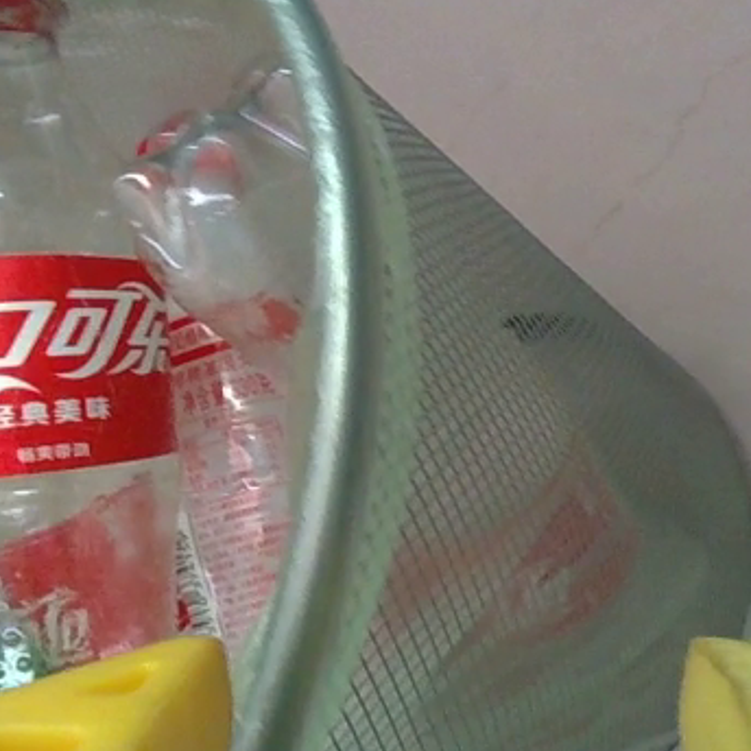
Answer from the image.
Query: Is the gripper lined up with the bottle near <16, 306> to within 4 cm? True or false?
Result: False.
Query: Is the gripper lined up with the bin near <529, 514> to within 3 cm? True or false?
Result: False.
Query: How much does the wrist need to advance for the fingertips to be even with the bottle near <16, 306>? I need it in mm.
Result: 90 mm.
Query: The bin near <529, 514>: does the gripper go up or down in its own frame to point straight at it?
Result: Down.
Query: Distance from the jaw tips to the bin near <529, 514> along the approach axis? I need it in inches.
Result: 3.3 in.
